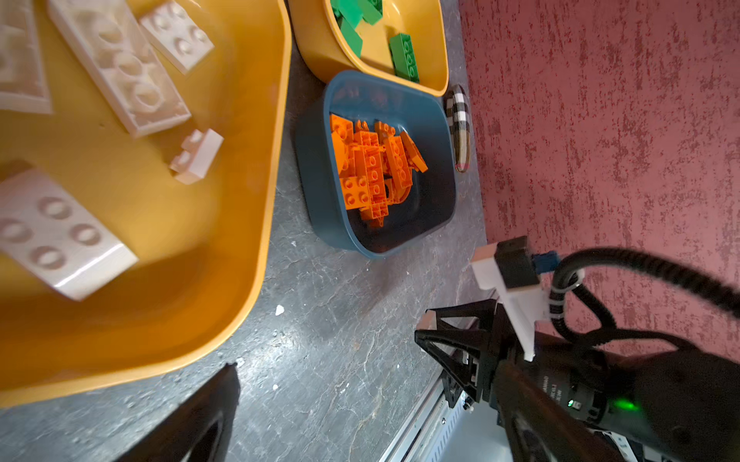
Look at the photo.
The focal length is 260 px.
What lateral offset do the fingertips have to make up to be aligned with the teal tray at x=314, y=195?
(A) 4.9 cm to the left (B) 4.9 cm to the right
(A)
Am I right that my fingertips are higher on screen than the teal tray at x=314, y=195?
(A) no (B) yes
(A)
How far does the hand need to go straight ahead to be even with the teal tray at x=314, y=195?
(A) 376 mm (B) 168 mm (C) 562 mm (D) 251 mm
(B)
